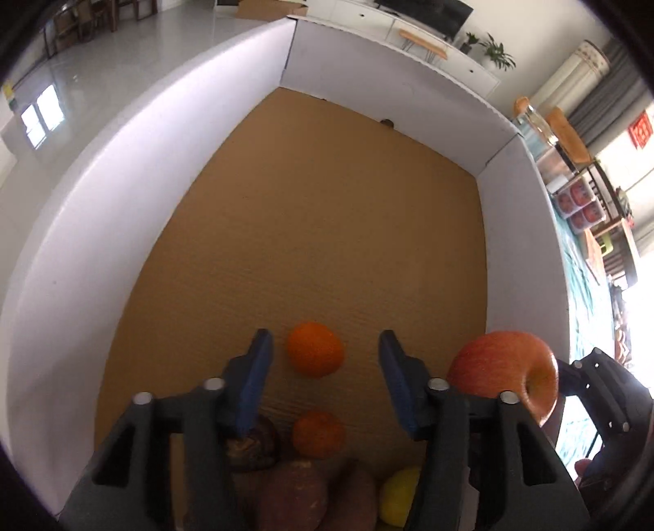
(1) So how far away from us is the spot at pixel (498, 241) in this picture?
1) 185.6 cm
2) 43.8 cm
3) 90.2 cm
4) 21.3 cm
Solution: 4
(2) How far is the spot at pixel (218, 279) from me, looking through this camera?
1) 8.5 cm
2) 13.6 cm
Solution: 2
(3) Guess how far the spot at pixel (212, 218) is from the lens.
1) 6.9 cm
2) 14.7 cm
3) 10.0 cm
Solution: 2
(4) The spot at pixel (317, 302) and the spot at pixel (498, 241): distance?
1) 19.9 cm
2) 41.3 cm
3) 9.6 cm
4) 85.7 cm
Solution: 1
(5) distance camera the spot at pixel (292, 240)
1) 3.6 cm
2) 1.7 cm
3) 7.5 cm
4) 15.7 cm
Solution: 4
